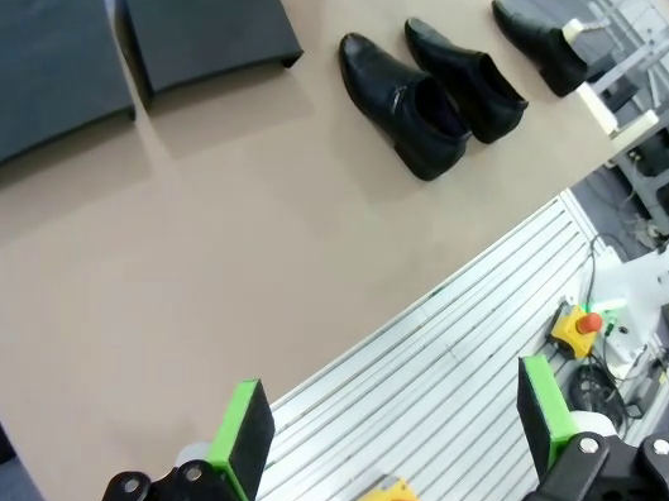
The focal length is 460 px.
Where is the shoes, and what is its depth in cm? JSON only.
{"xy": [402, 103], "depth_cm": 60.8}
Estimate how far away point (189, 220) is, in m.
0.503
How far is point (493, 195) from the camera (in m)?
0.725
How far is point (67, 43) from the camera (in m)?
0.404
